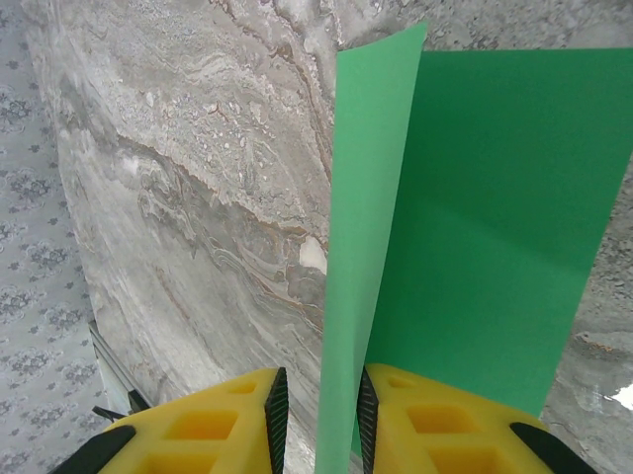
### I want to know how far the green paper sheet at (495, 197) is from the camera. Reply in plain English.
The depth of the green paper sheet at (495, 197) is 11.1 cm.

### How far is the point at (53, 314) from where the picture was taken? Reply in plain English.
Along the camera's viewing axis, the point at (53, 314) is 65.0 cm out.

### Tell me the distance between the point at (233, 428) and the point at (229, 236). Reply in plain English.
Measured point to point, the point at (233, 428) and the point at (229, 236) are 18.1 cm apart.

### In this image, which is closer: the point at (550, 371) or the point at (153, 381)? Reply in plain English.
Depth-wise, of the point at (550, 371) and the point at (153, 381), the nearer is the point at (550, 371).

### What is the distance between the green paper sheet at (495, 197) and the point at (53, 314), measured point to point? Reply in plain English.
From the green paper sheet at (495, 197) to the point at (53, 314) it is 74.9 cm.

